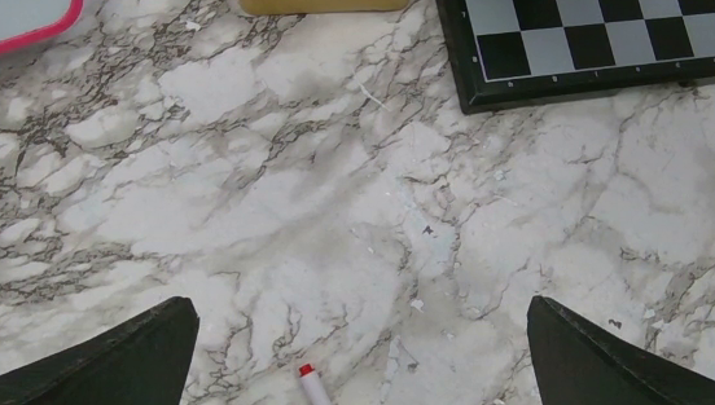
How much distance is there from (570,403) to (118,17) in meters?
0.348

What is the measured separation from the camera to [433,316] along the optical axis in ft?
1.105

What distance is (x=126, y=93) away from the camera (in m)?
0.347

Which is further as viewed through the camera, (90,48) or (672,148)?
(672,148)

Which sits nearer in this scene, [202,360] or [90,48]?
[202,360]

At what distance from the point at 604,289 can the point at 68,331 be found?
323mm

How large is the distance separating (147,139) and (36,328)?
0.399ft

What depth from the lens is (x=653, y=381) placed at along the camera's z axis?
0.084 m

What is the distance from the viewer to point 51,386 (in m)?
0.087

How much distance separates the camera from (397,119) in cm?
36.5

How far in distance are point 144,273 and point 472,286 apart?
19.4 cm

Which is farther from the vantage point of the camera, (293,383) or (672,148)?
(672,148)

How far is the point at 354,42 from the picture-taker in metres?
0.374

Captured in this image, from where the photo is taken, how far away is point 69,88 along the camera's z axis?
34.4 cm

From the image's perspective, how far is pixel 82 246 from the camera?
322 millimetres

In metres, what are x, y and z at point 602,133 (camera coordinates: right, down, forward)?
(0.170, -0.047, 0.381)

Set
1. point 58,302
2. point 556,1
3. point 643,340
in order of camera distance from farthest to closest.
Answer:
point 556,1 → point 643,340 → point 58,302

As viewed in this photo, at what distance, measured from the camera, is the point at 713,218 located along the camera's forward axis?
0.377 meters

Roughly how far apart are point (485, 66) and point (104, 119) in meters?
0.236

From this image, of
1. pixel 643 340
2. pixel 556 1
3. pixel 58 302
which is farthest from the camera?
pixel 556 1

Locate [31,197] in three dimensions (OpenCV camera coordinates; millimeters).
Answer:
(-184, -2, 326)

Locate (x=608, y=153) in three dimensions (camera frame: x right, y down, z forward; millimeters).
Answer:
(172, -34, 378)

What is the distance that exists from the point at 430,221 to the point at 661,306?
16.5 cm
